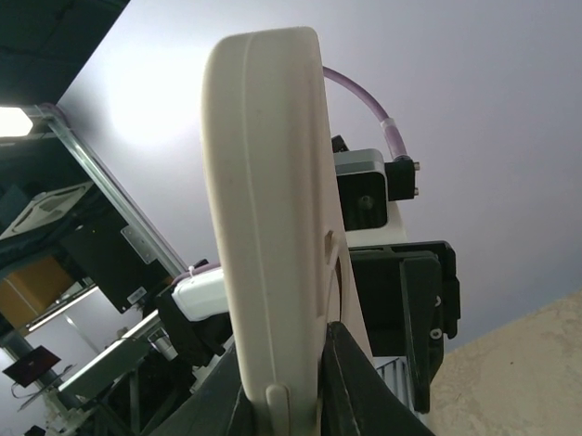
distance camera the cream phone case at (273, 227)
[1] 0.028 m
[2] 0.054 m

[2]

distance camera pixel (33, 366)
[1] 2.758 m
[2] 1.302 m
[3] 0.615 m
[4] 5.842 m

[1]

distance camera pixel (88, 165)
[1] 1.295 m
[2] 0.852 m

[2]

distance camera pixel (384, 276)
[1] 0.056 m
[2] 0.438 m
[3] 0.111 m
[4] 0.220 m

[4]

